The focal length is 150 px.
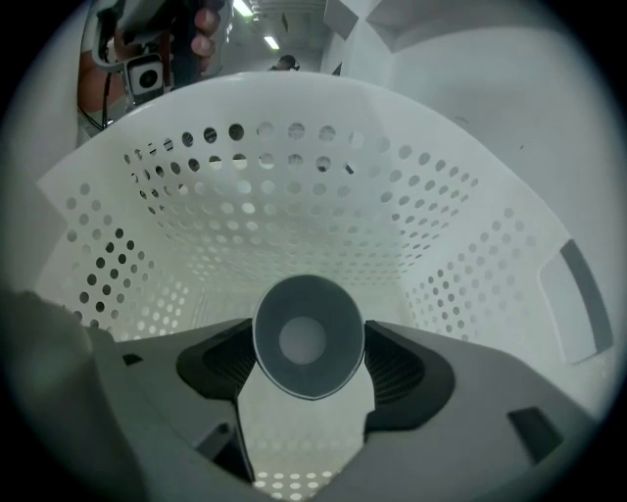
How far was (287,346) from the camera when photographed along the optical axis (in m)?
0.093

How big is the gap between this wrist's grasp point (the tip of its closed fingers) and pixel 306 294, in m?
0.024

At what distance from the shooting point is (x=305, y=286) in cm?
9.6

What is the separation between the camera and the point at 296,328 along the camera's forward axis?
97 mm

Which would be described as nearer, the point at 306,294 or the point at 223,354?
the point at 223,354

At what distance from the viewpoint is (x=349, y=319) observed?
0.090m

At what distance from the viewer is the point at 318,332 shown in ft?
0.317

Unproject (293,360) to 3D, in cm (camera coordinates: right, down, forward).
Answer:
(-1.3, 7.9, 8.9)

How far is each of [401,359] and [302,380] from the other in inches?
2.36

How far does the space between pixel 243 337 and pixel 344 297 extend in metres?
0.065

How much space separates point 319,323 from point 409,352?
64 mm

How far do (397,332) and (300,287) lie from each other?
0.063m

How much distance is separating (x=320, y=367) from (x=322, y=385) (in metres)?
0.016

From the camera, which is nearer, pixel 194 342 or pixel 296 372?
pixel 194 342

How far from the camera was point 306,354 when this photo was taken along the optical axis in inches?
3.61

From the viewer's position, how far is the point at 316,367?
0.277 feet

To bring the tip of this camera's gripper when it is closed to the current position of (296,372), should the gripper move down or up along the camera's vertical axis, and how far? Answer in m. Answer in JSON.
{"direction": "down", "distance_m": 0.028}

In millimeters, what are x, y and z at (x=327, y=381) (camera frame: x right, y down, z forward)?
(9, 79, 70)

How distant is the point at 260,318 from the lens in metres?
0.080

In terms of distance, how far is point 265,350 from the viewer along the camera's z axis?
2.99 inches

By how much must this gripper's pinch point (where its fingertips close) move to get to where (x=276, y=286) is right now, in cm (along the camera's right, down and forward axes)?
(-1.5, -2.9, -1.7)

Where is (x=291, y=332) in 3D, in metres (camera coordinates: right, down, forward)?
(-0.015, 0.059, 0.096)
